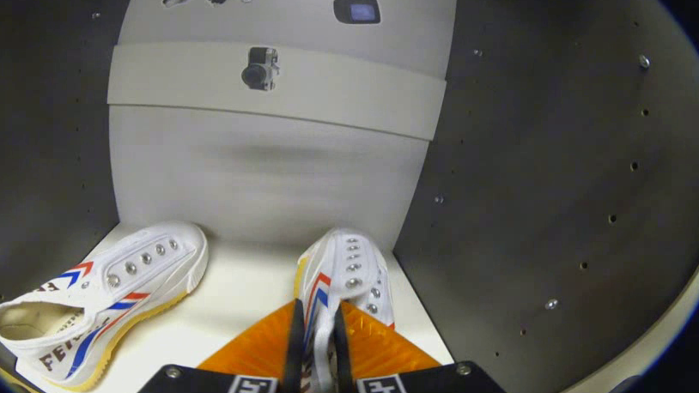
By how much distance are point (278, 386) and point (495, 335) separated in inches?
5.95

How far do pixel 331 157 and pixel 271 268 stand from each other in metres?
0.139

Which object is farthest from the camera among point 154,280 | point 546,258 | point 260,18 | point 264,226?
point 264,226

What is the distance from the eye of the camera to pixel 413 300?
25.5 centimetres

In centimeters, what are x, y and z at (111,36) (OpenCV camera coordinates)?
(-22.3, -17.8, 15.0)

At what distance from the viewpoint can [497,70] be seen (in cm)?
17.6

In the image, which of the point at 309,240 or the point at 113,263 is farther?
the point at 309,240

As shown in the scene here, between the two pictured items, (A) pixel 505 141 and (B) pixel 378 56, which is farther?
(B) pixel 378 56

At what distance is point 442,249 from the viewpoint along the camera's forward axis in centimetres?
23.6

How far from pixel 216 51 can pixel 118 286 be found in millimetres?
232

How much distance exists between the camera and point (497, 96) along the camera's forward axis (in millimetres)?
180

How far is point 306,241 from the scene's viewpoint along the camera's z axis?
30.6 centimetres

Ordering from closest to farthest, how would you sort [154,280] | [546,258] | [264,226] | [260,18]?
[546,258] → [154,280] → [260,18] → [264,226]

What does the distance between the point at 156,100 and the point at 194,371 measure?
0.259m

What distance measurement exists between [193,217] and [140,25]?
245 millimetres

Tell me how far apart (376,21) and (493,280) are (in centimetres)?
27.0

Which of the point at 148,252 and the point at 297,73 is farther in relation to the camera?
the point at 297,73

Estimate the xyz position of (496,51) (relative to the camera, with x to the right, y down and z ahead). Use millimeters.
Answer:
(121, -130, 173)

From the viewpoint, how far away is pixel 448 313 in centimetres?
20.7

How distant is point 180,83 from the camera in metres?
0.205

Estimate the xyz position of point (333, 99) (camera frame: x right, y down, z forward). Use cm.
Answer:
(-1.3, -10.2, 24.2)

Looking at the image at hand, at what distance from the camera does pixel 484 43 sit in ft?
0.607

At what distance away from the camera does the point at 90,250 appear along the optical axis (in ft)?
0.620
